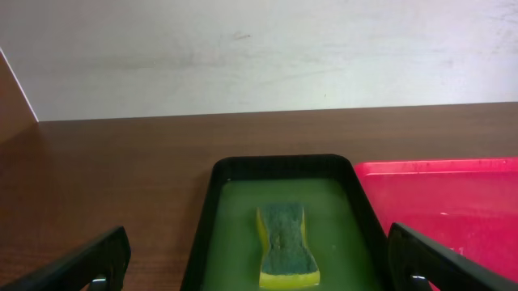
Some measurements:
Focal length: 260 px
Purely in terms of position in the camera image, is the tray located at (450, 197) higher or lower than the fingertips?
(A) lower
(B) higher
(B)
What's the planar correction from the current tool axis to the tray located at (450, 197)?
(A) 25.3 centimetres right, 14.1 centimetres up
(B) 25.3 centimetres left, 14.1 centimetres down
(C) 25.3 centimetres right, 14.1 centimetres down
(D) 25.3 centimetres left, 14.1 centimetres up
(C)
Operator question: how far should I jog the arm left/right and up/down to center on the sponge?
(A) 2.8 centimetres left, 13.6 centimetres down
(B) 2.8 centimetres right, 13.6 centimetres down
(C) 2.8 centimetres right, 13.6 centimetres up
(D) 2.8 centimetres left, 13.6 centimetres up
(B)
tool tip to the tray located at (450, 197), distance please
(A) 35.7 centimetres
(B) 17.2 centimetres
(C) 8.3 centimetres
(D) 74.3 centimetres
(A)
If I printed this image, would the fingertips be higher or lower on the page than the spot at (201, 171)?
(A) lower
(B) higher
(A)
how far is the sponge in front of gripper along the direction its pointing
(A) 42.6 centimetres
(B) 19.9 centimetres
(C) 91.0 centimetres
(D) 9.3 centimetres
(D)
